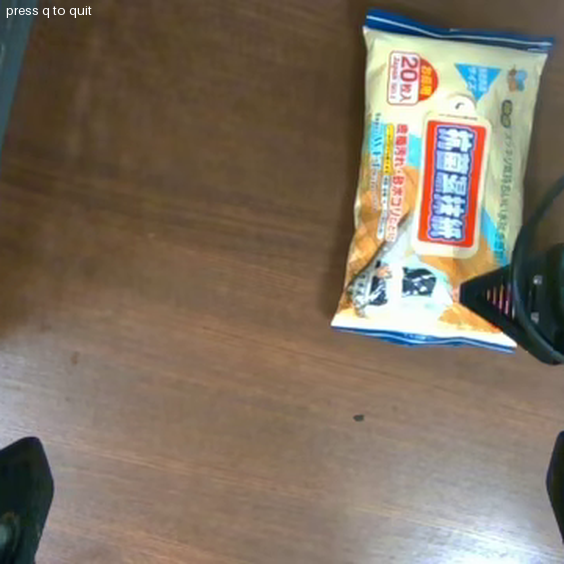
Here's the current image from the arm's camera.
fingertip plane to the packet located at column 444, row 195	27.1 centimeters
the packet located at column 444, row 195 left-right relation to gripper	Right
